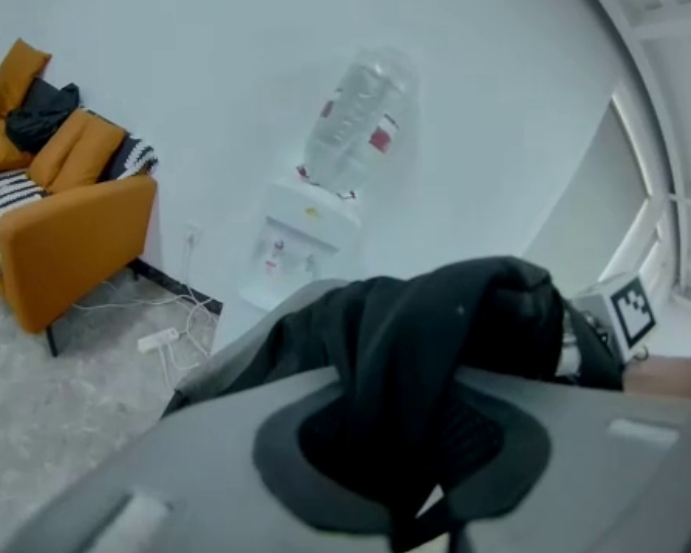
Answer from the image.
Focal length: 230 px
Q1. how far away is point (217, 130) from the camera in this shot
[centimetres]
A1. 76.6 cm

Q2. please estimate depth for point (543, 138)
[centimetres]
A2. 78.0 cm

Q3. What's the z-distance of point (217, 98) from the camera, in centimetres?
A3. 70.7 cm

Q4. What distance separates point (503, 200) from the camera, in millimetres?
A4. 944 mm

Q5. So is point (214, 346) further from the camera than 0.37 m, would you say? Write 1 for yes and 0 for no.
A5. 1

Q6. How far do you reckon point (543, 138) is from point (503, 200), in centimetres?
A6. 40.1 cm

